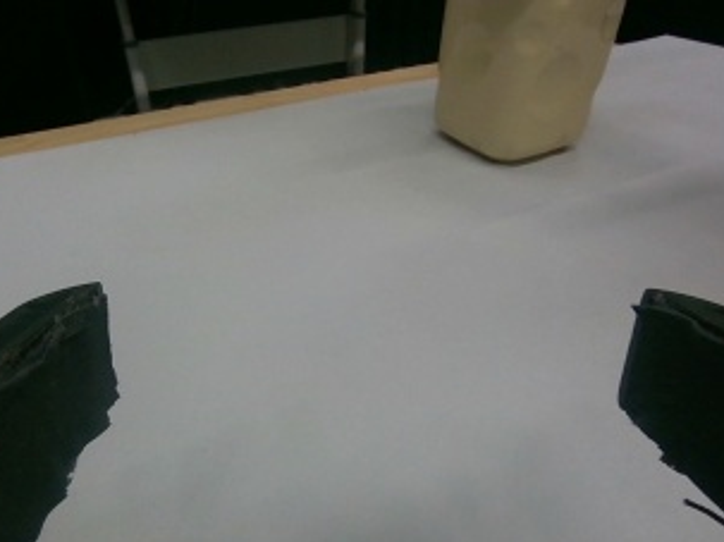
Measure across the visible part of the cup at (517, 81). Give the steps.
True span ~ 9.7 cm
Opposite edges: (438, 81), (598, 81)
Span in the image = 598 - 438 = 160 px
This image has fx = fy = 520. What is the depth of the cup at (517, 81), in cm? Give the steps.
Distance from the camera = focal length * true span / span in the image = 520 * 9.7 / 160 = 31.5 cm
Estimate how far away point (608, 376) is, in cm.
19.4
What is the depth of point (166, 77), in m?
1.627
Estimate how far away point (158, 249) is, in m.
0.265
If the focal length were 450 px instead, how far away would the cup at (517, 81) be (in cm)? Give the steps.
Distance from the camera = focal length * true span / span in the image = 450 * 9.7 / 160 = 27.3 cm
